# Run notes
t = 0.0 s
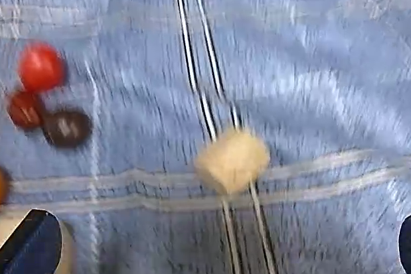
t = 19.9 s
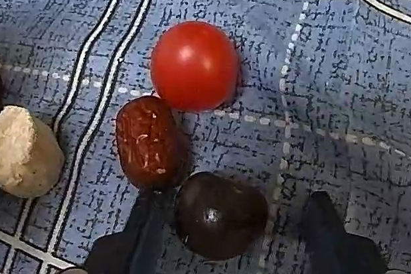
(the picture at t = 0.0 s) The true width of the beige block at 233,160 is 4 centimetres.
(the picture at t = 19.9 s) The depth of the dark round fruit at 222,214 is 11 centimetres.
